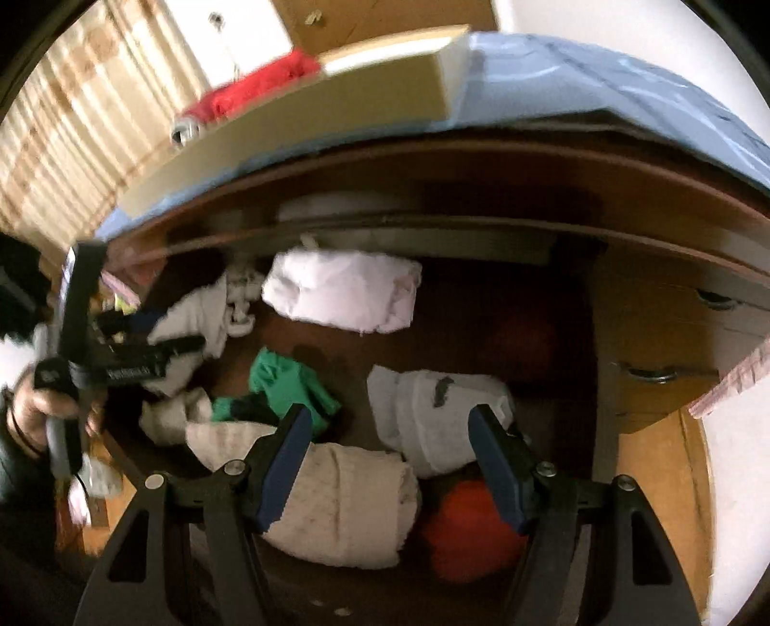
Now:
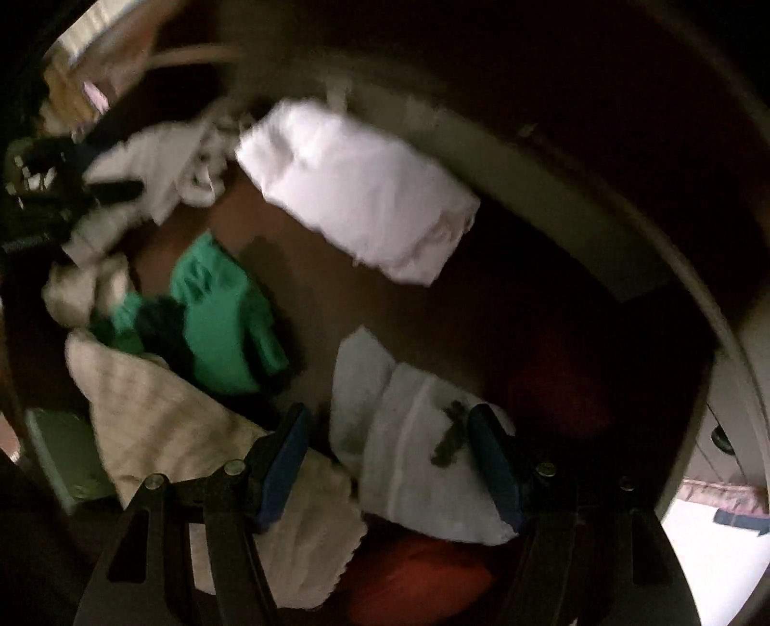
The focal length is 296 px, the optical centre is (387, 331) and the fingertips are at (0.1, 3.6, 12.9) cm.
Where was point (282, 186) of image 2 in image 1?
[299, 307]
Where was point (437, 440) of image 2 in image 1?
[433, 393]
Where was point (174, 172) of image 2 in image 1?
[218, 319]
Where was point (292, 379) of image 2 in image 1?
[352, 422]
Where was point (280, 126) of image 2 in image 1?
[282, 271]
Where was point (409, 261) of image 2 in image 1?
[390, 317]
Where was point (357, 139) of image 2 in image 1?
[332, 261]
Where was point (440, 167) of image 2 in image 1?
[386, 256]
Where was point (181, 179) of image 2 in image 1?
[224, 323]
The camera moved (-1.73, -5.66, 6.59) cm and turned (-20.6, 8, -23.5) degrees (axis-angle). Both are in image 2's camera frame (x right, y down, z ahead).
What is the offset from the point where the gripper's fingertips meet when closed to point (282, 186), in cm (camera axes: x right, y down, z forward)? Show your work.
In image 1: (299, 307)
Lens distortion: too large to triangulate
Depth ≈ 13.9 cm
Right of the camera ≈ -5.7 cm
Down from the camera ≈ -7.8 cm
Offset = (right, down, depth) − fingertips = (-5.7, -7.8, 13.9) − (0.1, 3.6, 12.9) = (-5.8, -11.4, 1.0) cm
Would closing now pinch that exact spot? no
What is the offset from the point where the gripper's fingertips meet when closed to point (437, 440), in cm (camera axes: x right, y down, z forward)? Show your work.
In image 1: (433, 393)
Lens distortion: small
Without the rotation = (433, 393) rotated by (20.6, -8, 23.5) degrees = (385, 293)
Disparity in y = 293 − 440 = -147 px
Pixels from centre = 293 − 331 = -38 px
Depth = (focal length × move down − pixels from centre × move ahead) / disparity = (296 × (-5.66) − (-38) × 6.59) / (-147) = (-1675.36 − (-250.42)) / (-147) = -1424.94 / (-147) = 9.7 cm
Right of the camera ≈ 1.7 cm
Down from the camera ≈ 3.8 cm
Offset = (right, down, depth) − fingertips = (1.7, 3.8, 9.7) − (0.1, 3.6, 12.9) = (1.6, 0.2, -3.2) cm
Would closing now pinch that exact spot? maybe
